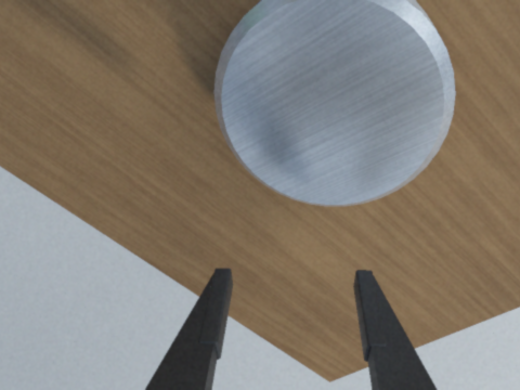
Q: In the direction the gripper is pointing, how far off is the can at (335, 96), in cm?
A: 3.4 cm.
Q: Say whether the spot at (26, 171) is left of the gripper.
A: Yes.
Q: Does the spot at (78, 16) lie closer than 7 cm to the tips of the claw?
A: No.
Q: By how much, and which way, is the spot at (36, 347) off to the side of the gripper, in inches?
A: 9.2 in to the left.
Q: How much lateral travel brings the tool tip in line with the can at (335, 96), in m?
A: 0.014 m to the right.
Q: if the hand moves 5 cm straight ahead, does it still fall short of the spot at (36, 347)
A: Yes.
